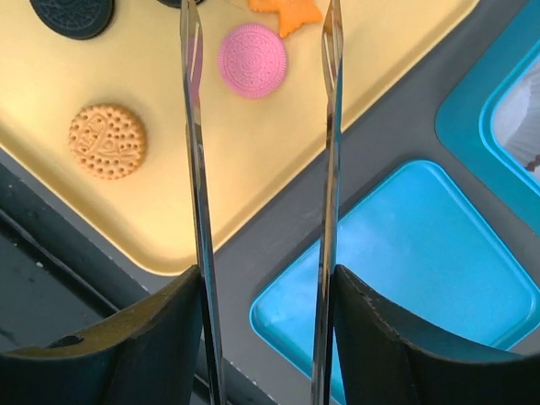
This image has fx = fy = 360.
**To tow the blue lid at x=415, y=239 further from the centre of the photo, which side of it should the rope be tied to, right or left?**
right

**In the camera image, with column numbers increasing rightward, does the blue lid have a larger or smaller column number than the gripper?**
larger

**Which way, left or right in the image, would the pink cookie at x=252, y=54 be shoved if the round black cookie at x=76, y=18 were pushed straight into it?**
right

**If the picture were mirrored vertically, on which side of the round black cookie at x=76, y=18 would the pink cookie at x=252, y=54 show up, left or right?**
right

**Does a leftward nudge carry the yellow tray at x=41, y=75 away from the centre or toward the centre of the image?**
away from the centre

